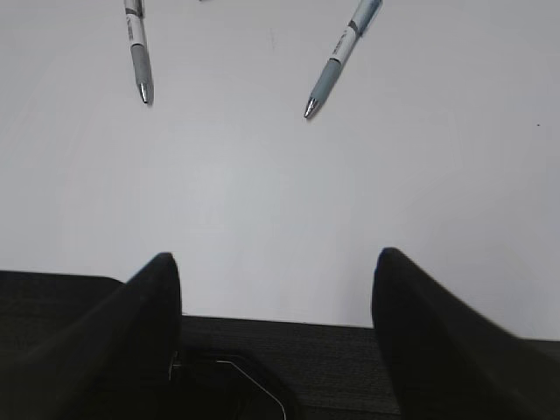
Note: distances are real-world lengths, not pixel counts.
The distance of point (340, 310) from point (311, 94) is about 17.2 centimeters.
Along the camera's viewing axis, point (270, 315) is 30.6 centimeters out.
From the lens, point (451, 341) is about 7.5 centimeters away.
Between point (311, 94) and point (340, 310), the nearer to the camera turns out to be point (340, 310).
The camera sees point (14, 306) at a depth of 104.4 centimeters.
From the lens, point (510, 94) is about 34.0 centimeters away.
